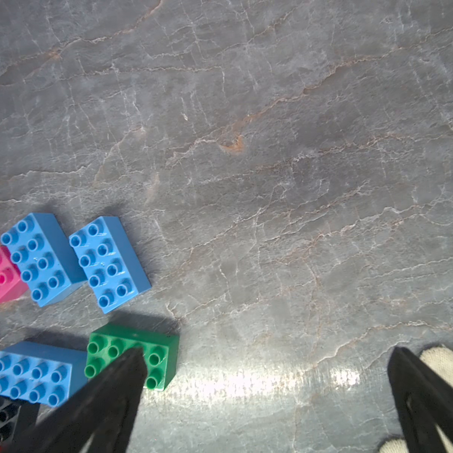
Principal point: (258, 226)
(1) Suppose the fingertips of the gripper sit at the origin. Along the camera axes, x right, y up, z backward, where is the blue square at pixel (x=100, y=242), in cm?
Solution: (-12.9, 3.4, -10.2)
